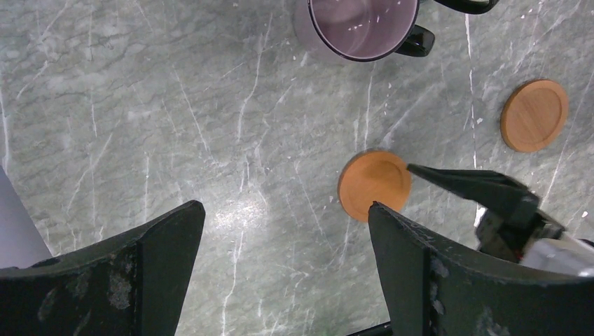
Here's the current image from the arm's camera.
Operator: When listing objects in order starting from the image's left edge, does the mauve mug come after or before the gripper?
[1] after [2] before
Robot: 1
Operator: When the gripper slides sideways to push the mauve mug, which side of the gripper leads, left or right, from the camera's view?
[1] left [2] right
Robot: 2
